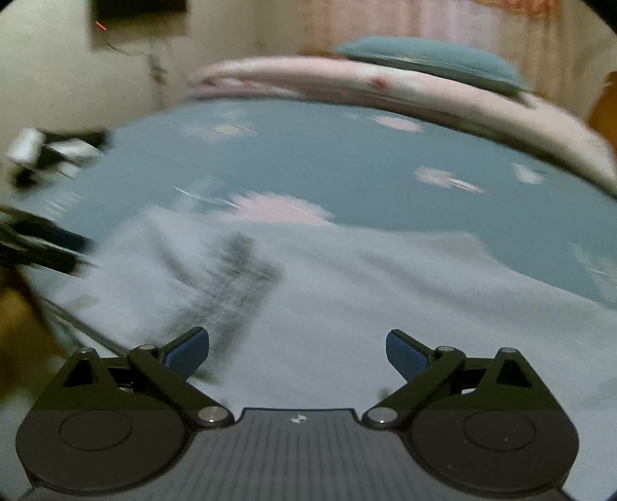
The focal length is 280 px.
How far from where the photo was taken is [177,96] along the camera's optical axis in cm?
168.2

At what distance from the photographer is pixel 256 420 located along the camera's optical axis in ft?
0.17

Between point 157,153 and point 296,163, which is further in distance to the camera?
point 157,153

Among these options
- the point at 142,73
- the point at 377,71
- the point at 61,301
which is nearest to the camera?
the point at 61,301

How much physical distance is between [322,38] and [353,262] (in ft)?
8.89

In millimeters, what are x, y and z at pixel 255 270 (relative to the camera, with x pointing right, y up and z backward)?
(-39, -5, -258)

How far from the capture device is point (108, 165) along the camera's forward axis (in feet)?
1.85

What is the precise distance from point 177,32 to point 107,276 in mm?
2124

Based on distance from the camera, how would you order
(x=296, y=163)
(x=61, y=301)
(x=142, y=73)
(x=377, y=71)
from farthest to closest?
(x=142, y=73), (x=377, y=71), (x=296, y=163), (x=61, y=301)

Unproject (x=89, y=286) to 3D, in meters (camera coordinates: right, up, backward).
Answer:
(-0.226, -0.024, -0.248)

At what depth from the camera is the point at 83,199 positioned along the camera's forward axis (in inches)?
17.00

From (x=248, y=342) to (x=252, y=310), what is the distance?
0.03 meters

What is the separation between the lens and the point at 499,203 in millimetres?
370

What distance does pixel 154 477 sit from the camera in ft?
0.11

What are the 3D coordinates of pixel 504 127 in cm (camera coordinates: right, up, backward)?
(62.0, 41.4, -62.7)

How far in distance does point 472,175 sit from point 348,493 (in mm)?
557

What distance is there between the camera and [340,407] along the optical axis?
0.531ft

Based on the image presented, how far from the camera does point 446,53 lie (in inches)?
26.27

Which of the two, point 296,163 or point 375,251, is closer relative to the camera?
point 375,251

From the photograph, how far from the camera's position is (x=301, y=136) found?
0.59 metres

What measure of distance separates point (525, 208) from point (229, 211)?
18.40 inches

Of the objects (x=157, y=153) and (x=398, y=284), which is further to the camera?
(x=157, y=153)

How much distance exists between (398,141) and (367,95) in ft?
1.32
